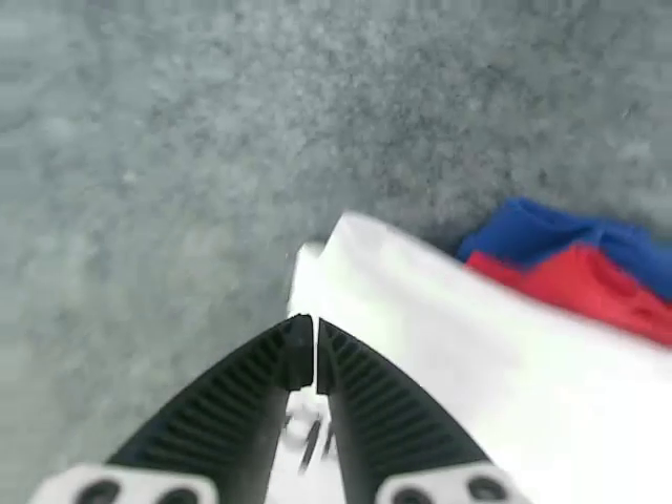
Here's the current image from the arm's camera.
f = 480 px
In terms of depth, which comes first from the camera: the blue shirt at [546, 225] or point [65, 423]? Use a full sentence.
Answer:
Out of the blue shirt at [546, 225] and point [65, 423], closest to the camera is the blue shirt at [546, 225].
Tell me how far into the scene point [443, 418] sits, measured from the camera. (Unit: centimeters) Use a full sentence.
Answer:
From the viewpoint of this photo, point [443, 418] is 9.3 cm away.
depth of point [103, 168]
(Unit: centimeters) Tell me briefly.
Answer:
In camera coordinates, point [103, 168] has a depth of 15.7 cm.
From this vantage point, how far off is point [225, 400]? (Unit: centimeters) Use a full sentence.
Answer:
The distance between the camera and point [225, 400] comes out to 9.7 cm.
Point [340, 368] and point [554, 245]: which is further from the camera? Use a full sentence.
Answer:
Looking at point [340, 368] and point [554, 245], the one further back is point [554, 245].
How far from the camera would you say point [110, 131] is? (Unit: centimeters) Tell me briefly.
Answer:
From the lens, point [110, 131] is about 15.4 cm away.
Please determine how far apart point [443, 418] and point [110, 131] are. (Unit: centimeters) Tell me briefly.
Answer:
The distance of point [443, 418] from point [110, 131] is about 13.2 cm.
